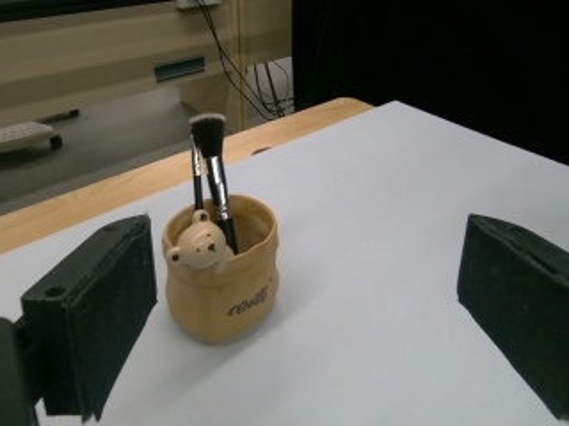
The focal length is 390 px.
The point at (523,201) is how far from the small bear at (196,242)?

Approx. 37 centimetres

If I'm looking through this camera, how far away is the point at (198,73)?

Approx. 155 centimetres

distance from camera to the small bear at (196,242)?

Approx. 21 centimetres

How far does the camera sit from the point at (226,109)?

Approx. 182 centimetres

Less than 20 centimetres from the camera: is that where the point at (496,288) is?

Yes

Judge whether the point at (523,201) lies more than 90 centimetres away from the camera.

No

